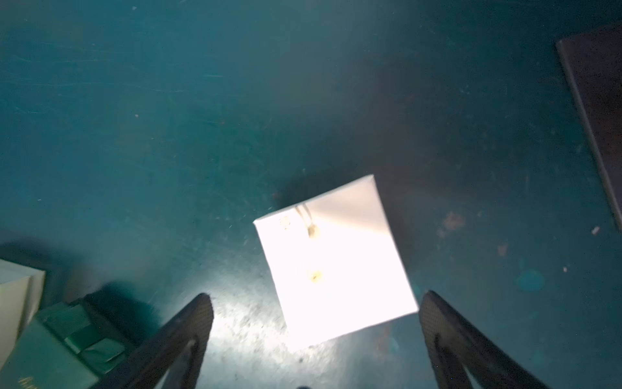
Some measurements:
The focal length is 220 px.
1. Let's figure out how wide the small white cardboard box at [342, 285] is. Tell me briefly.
My estimate is 3 inches.
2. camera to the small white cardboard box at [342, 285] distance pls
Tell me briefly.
I'd estimate 6 inches.
